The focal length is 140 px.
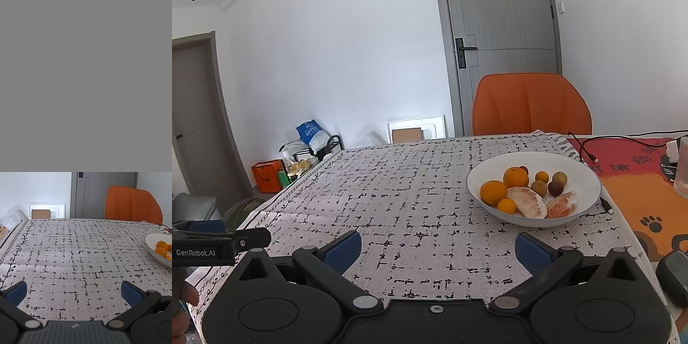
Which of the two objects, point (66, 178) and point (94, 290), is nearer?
point (94, 290)

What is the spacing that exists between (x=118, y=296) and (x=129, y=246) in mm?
226

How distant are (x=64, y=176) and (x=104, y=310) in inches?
67.10

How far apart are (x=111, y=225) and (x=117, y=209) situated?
1.017 ft

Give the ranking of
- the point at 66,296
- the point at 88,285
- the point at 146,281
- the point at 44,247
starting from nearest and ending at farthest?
the point at 66,296 < the point at 88,285 < the point at 146,281 < the point at 44,247

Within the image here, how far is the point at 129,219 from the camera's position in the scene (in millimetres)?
937

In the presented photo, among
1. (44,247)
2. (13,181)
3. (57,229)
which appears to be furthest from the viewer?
(13,181)

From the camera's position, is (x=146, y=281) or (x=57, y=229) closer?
(x=146, y=281)

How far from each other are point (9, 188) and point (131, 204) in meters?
1.500

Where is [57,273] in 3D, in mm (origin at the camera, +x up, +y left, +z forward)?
(-36, 63, 317)

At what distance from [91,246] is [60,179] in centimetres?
148.0

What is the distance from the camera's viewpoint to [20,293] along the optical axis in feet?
0.380

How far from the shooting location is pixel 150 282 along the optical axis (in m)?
0.311

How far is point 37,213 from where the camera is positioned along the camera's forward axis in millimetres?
1688

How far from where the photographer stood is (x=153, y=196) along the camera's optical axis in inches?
54.03

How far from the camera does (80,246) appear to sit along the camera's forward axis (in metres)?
0.411

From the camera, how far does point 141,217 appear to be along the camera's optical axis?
949 mm

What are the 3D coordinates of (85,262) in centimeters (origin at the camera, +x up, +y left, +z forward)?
(-1.0, 0.1, 36.4)

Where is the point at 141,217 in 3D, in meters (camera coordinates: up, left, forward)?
(0.285, -0.402, 0.947)

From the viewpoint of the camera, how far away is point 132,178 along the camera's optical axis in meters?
1.649

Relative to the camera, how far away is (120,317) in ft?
0.223

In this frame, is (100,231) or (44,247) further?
(100,231)

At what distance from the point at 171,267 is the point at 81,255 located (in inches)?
10.25
